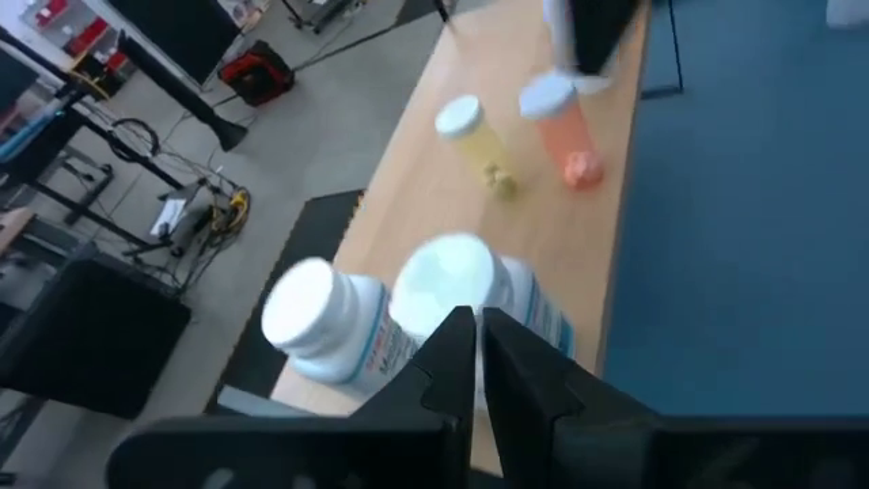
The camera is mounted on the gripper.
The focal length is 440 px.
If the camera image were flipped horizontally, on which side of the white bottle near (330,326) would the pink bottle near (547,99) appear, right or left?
left
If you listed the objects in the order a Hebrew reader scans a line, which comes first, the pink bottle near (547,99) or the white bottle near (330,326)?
the pink bottle
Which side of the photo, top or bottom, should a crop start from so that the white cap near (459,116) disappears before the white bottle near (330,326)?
top
